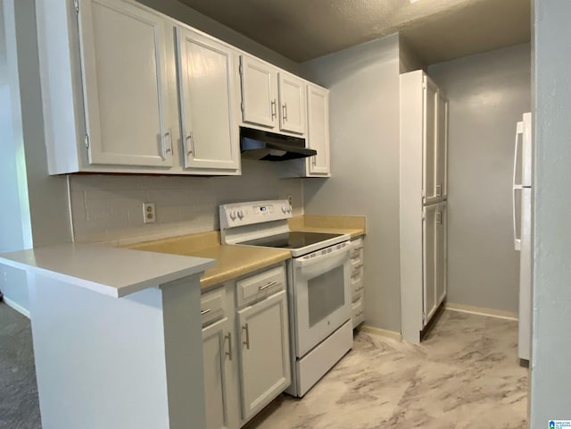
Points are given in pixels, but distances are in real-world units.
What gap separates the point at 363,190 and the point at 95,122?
2.08 metres

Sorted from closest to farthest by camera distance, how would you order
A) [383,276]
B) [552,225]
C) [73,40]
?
[552,225] → [73,40] → [383,276]

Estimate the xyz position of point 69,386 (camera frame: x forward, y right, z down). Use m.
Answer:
(1.31, -0.86, 0.68)

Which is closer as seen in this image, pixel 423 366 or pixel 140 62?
pixel 140 62

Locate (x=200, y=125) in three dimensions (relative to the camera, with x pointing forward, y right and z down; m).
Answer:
(1.79, -0.46, -0.48)

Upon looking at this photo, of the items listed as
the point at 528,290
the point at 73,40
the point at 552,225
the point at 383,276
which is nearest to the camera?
the point at 552,225

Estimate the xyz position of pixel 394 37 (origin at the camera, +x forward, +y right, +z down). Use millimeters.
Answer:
(2561, 851, -1379)

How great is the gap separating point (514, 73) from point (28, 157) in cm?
365

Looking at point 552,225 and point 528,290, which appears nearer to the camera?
point 552,225

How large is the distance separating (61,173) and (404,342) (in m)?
2.59

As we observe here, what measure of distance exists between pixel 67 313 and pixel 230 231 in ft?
3.77

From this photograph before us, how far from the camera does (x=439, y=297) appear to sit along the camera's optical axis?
3.08 m

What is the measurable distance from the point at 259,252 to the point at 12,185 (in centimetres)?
239

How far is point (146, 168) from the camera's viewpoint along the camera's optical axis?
5.11 feet

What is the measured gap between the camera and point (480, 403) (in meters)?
1.90

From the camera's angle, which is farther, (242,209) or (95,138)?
(242,209)

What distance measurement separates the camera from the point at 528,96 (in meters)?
2.91

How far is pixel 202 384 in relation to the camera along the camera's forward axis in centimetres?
105

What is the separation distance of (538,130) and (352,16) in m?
2.06

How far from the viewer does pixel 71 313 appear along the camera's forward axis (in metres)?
1.26

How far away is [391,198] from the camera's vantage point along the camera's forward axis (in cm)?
268

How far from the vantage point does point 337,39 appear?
2600 millimetres

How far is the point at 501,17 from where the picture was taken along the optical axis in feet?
7.83
